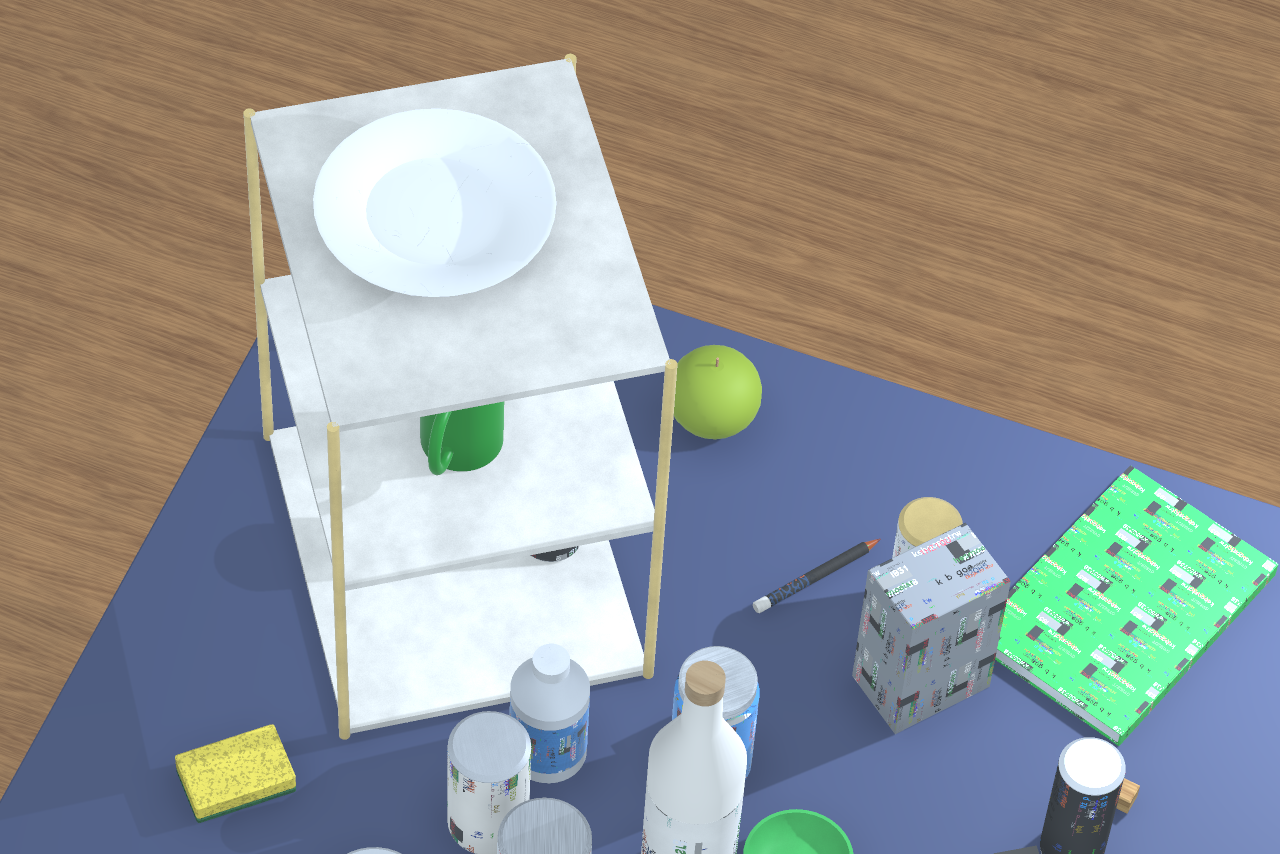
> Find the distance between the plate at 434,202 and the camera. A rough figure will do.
It's 3.1 m away.
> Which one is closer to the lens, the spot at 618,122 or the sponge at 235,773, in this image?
The sponge at 235,773 is in front.
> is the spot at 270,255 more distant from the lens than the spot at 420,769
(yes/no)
Yes
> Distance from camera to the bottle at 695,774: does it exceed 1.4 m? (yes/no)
Yes
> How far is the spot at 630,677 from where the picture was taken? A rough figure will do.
It's roughly 3.4 m from the lens.
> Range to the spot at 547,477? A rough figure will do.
Roughly 3.2 m.
